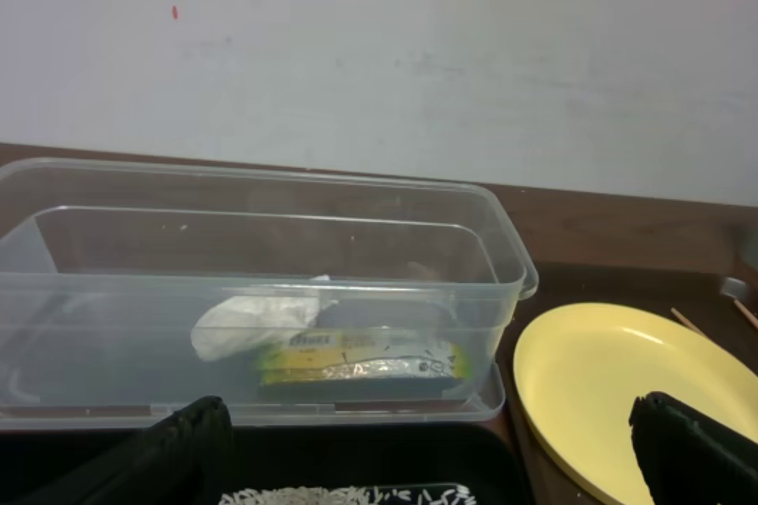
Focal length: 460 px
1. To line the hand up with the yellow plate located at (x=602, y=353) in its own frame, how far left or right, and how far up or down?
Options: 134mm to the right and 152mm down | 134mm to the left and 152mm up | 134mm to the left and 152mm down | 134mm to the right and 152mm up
134mm to the right and 152mm down
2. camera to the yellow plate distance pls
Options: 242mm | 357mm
357mm
